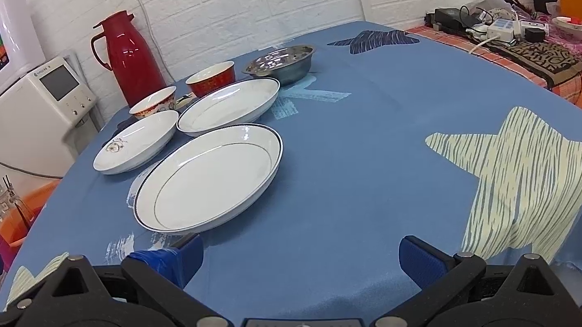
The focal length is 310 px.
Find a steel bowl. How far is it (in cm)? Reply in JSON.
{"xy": [287, 68], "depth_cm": 50.2}
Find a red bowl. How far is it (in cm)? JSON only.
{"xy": [217, 76], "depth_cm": 55.2}
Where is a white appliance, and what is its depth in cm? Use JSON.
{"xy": [47, 103], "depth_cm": 61.3}
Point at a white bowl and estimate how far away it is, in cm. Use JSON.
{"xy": [146, 136], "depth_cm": 51.8}
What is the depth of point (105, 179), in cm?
44.8
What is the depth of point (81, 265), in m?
0.07
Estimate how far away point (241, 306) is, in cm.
19.9
